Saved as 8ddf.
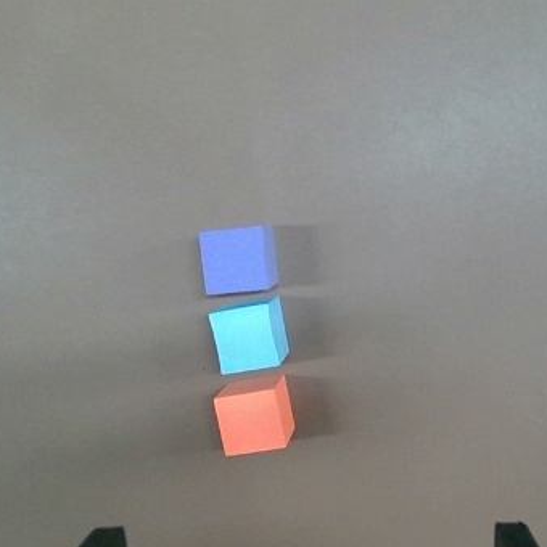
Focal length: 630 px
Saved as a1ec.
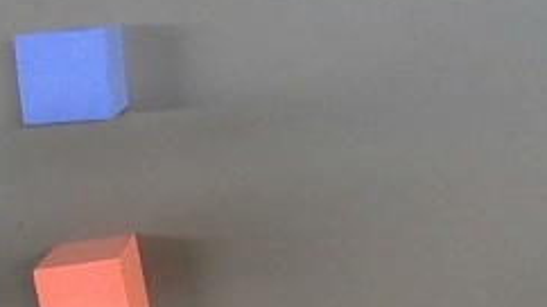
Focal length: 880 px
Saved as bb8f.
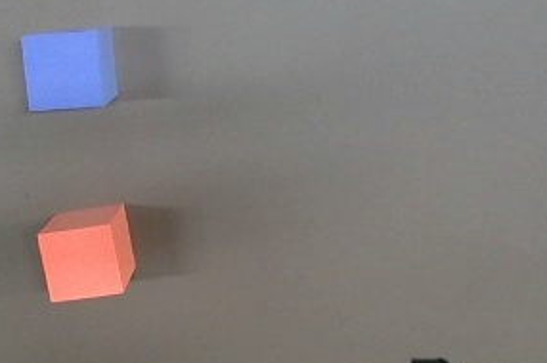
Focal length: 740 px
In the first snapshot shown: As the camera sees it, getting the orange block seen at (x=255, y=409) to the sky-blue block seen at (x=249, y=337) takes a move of 0.3 centimetres to the left, 7.1 centimetres up and 1.1 centimetres back.
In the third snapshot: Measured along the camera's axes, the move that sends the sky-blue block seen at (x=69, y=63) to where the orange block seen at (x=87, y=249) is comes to 0.8 centimetres to the right, 15.0 centimetres down and 2.5 centimetres forward.
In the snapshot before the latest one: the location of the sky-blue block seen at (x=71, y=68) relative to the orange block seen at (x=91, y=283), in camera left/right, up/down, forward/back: 0.8 centimetres to the left, 14.7 centimetres up and 2.4 centimetres back
